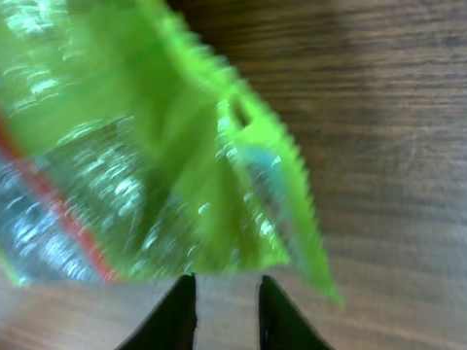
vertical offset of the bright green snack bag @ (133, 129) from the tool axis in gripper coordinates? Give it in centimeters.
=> 4.8cm up
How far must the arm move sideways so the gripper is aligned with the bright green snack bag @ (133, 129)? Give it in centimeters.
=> 2.4cm to the left
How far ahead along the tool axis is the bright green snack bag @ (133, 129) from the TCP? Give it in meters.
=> 0.007m
